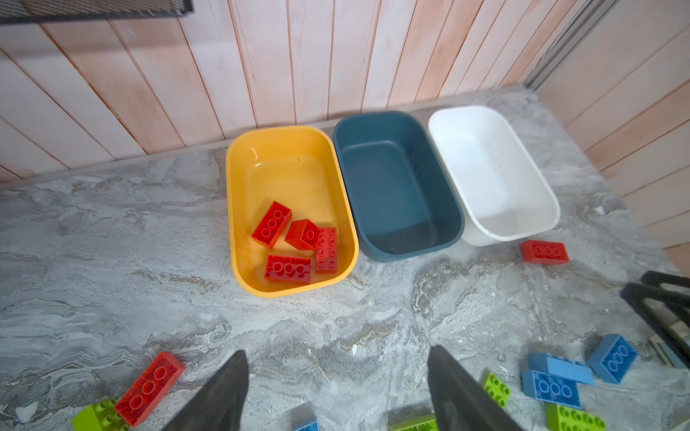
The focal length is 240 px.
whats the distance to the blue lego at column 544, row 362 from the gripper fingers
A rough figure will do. 15 in
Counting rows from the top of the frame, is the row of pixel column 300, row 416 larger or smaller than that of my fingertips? larger
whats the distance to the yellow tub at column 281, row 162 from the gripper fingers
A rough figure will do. 15 in
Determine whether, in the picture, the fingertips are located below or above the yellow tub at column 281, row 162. below
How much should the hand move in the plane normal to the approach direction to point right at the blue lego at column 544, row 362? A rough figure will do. right: 11 in / down: 9 in
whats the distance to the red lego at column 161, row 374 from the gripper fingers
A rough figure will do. 12 in
